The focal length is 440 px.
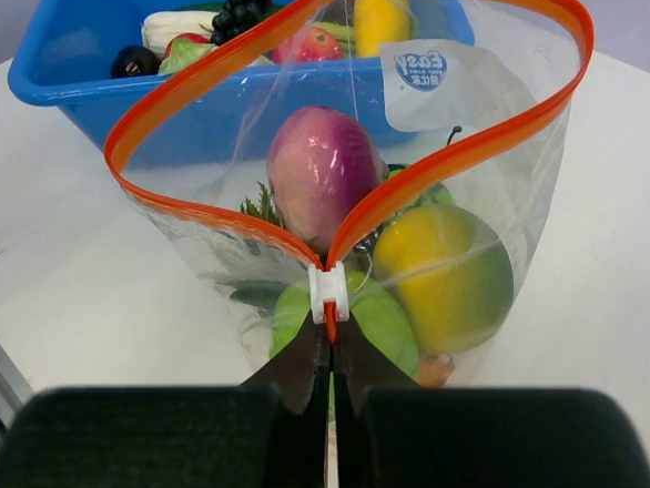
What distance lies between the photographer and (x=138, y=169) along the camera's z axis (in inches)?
18.24

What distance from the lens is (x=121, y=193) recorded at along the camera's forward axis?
0.455 metres

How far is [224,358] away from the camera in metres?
0.356

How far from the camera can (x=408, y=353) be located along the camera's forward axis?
0.193m

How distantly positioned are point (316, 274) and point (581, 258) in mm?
362

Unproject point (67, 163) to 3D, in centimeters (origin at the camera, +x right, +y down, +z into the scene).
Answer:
(-28.3, -8.8, 48.2)

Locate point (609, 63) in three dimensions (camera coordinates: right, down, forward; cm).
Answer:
(35.2, -22.3, 53.0)

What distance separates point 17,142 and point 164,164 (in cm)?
19.5

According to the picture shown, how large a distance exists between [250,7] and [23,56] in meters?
0.231

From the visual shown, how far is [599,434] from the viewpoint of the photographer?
31mm

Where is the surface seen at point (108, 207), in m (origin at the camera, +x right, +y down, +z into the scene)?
(-0.220, -0.036, 0.446)

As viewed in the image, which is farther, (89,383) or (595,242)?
(595,242)

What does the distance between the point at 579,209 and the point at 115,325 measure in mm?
445

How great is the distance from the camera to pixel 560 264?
1.270 ft

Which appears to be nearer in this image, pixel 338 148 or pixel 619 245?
pixel 338 148

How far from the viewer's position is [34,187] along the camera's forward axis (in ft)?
1.526

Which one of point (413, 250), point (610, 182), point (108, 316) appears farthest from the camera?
point (610, 182)

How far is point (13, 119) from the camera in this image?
1.723ft

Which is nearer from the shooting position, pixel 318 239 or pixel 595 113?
pixel 318 239

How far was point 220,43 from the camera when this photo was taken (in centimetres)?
48.1

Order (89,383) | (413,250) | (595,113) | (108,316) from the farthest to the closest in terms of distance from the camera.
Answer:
(595,113)
(108,316)
(89,383)
(413,250)

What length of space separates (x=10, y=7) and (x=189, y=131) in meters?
0.401

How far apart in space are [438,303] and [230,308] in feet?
0.719
